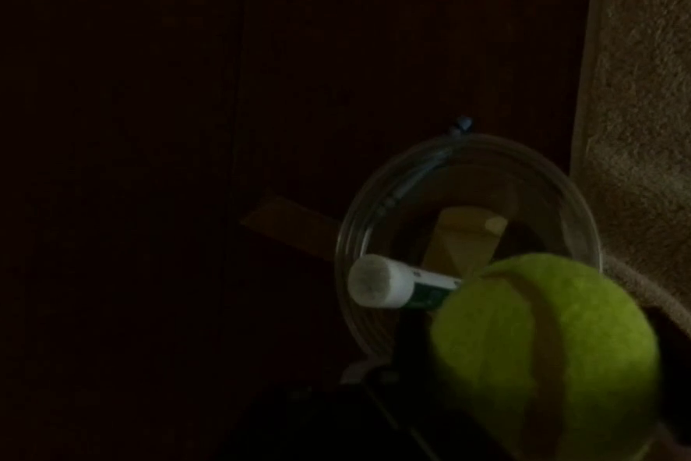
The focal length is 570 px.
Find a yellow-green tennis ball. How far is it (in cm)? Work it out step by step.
Pixel: (543, 339)
Endpoints: (435, 356), (658, 363)
Apparent span = √((658 - 435)² + (363 - 356)²) = 223 px
Real span ≈ 5.3 cm
Depth = focal length · real span / apparent span = 570 · 5.3 / 223 = 13.5 cm
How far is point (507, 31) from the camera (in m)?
0.311
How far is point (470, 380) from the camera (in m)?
0.132
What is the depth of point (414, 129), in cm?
31.1
